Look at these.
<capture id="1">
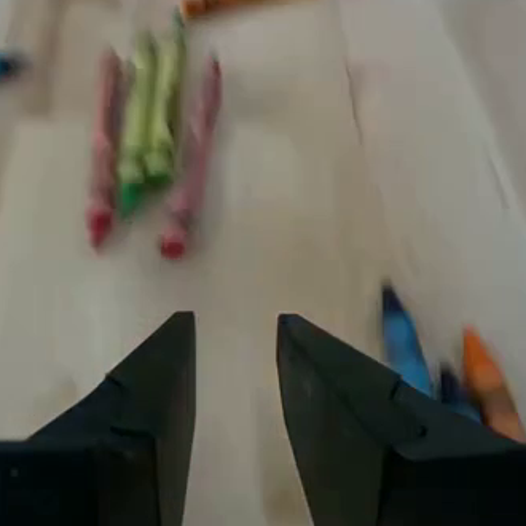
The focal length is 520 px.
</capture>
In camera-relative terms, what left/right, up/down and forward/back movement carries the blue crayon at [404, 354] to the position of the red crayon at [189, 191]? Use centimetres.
5.8 to the left, 4.7 up, 3.4 forward

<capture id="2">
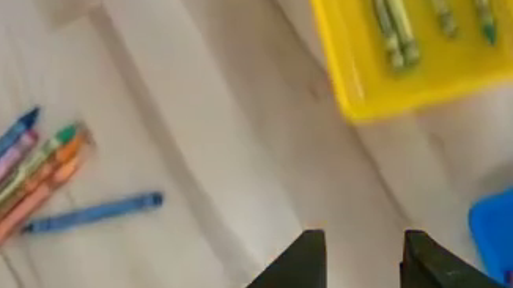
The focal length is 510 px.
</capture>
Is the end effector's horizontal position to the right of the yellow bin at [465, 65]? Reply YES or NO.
NO

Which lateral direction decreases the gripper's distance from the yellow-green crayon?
right

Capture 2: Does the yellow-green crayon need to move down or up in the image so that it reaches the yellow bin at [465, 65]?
down

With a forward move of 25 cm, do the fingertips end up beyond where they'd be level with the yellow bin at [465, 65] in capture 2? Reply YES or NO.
YES

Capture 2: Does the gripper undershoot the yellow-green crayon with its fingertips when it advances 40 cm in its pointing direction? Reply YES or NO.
NO

